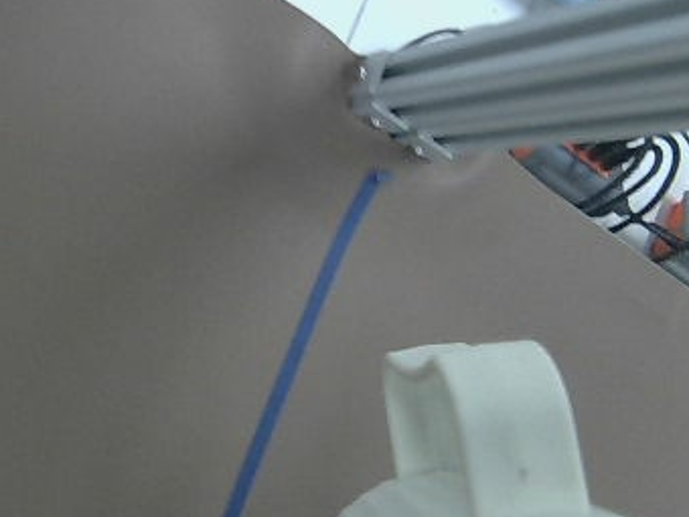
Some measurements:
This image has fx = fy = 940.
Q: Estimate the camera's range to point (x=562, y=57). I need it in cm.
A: 38.6 cm.
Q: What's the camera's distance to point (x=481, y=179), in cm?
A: 57.1 cm.
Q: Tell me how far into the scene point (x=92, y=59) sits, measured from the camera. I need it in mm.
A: 439 mm.
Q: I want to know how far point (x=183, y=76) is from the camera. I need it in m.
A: 0.464 m.
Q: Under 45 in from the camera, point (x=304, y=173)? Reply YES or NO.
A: YES.
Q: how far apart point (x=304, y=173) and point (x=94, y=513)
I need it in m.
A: 0.205 m.
